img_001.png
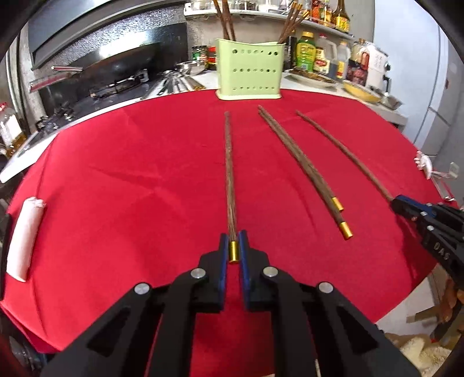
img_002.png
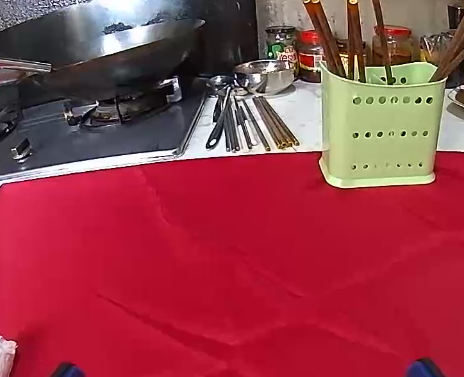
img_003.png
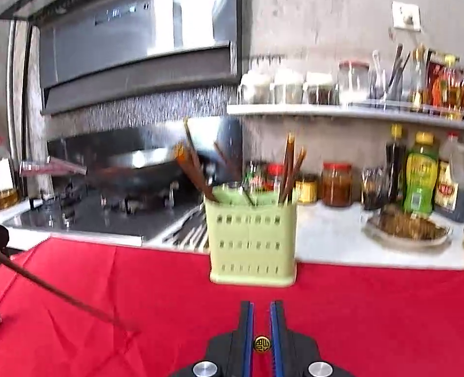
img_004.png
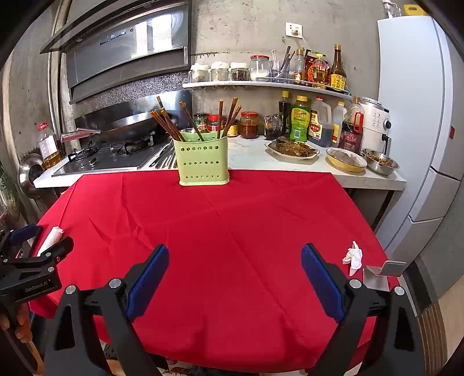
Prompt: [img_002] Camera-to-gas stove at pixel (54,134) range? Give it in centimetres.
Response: 74.4

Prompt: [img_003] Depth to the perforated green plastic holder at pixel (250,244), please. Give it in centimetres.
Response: 45.3

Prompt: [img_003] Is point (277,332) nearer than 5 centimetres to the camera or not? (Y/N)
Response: N

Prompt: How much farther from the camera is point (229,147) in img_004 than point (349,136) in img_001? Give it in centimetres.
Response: 50.3

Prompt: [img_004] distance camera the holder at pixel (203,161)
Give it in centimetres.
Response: 45.2

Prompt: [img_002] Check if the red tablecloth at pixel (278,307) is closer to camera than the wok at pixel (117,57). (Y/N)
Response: Y

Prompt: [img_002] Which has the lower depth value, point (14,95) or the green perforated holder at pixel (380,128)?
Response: green perforated holder at pixel (380,128)

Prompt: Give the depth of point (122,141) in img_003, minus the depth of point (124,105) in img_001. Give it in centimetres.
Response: 73.1

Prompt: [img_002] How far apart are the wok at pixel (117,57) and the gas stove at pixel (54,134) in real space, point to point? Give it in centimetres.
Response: 26.1

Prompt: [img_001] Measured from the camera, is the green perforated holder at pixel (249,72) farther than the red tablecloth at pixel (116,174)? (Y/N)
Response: Y

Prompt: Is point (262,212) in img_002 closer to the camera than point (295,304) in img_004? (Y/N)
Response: N

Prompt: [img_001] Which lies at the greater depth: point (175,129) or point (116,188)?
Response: point (175,129)

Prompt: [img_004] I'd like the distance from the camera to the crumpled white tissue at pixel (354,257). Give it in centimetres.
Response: 25.1

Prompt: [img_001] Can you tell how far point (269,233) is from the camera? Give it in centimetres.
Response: 13.8

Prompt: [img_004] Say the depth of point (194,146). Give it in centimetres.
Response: 42.8

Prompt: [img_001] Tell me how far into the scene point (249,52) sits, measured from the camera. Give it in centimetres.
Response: 26.6

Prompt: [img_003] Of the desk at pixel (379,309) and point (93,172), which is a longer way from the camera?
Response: point (93,172)

